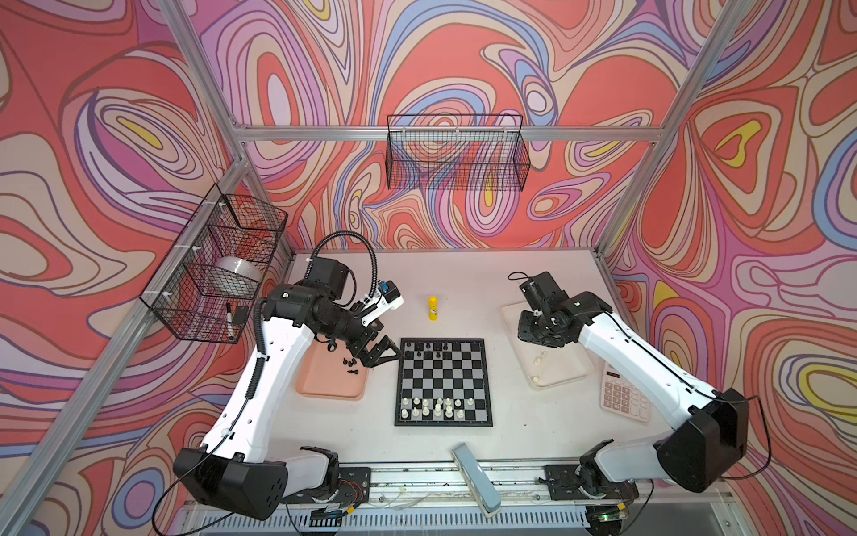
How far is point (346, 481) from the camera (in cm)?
74.5
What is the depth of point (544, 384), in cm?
88.1
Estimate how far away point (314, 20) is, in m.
0.75
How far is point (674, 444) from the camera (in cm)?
43.7
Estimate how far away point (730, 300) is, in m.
0.73
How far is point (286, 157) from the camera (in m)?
0.98
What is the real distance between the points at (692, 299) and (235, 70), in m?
1.28
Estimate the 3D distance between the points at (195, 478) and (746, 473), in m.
1.02
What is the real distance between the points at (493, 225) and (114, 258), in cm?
102.0
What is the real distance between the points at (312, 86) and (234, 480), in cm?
87.5
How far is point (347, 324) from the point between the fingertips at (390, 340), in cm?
13.7
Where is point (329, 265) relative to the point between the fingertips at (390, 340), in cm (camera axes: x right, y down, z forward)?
-8.7, -15.4, -13.7
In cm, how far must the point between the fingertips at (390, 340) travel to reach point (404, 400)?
23.4
